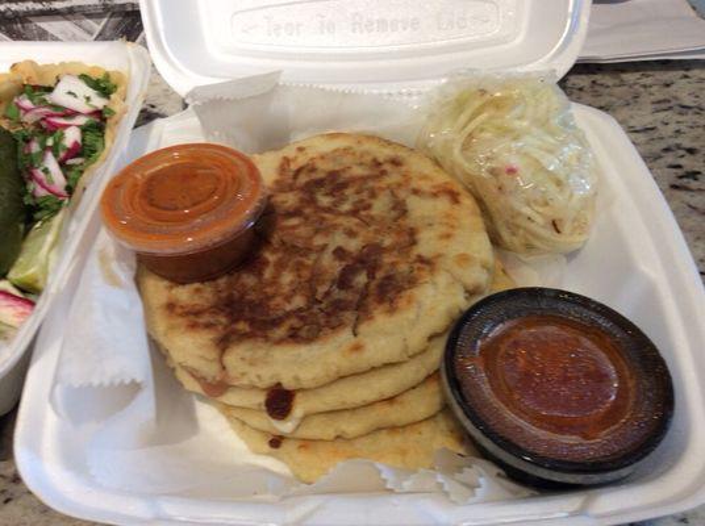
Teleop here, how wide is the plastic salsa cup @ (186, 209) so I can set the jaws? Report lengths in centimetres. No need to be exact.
6 centimeters

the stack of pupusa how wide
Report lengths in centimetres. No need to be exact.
14 centimeters

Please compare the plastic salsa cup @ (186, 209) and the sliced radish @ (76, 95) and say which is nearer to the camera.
the plastic salsa cup

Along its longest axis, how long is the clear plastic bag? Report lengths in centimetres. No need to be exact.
9 centimeters

